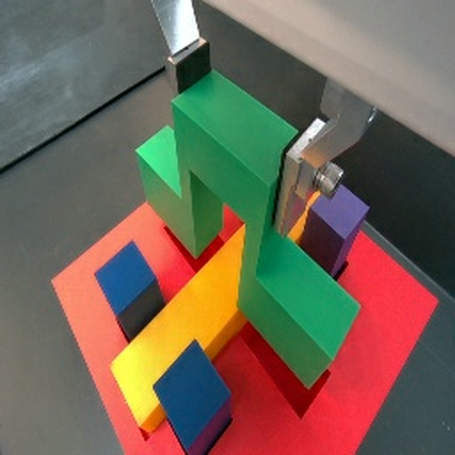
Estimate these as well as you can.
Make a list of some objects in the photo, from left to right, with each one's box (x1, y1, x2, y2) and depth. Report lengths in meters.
red board: [53, 204, 437, 455], 0.218 m
blue block: [96, 242, 164, 339], 0.175 m
yellow block: [112, 228, 245, 432], 0.192 m
blue block: [153, 341, 231, 455], 0.143 m
yellow block: [288, 192, 320, 243], 0.219 m
purple block: [300, 185, 370, 277], 0.189 m

